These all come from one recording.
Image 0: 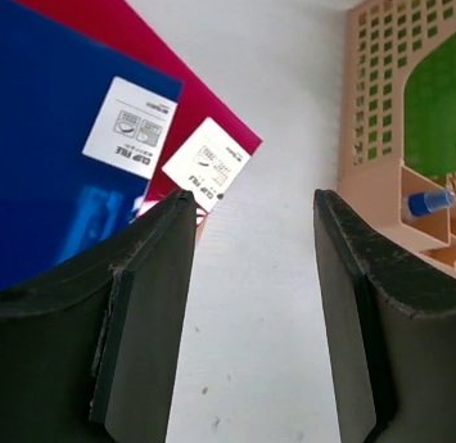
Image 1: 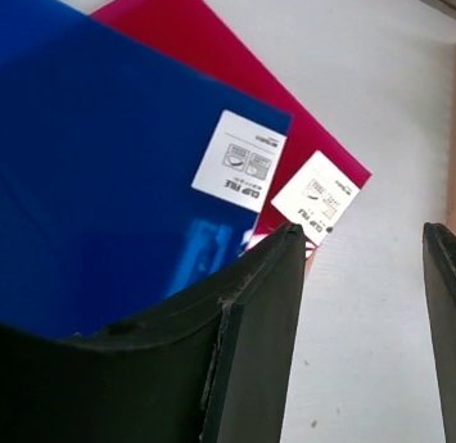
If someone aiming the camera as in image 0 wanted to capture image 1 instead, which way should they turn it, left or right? left
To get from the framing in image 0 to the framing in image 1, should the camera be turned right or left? left
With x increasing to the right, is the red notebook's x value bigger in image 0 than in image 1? no
